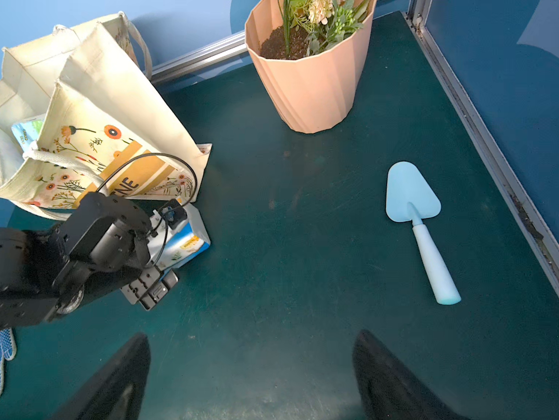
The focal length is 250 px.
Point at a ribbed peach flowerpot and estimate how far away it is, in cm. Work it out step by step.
Position in the image: (312, 85)
Edges: (255, 66), (363, 66)
Span in pixels = 363 - 255 = 108 px
Actual span: about 17.2 cm
Distance from the camera = focal length * actual span / span in pixels = 250 * 17.2 / 108 = 39.8 cm
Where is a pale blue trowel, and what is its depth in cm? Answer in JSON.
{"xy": [412, 204], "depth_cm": 38.5}
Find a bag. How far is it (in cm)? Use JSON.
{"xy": [72, 78], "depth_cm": 34.7}
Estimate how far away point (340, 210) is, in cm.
42.7
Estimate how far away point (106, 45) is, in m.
0.374
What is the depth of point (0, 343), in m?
0.535
